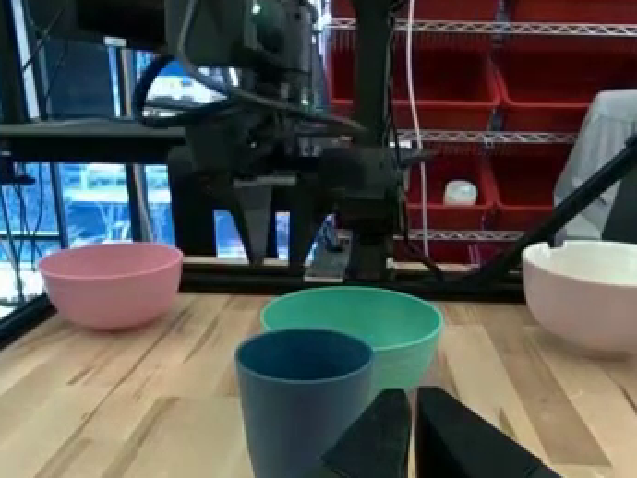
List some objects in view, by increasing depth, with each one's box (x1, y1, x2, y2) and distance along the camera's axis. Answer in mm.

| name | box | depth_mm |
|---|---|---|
| pink bowl | [39, 244, 183, 330] | 578 |
| red plastic bin | [406, 155, 497, 231] | 2120 |
| red plastic bin | [329, 50, 500, 131] | 2122 |
| red plastic bin | [491, 146, 571, 231] | 2208 |

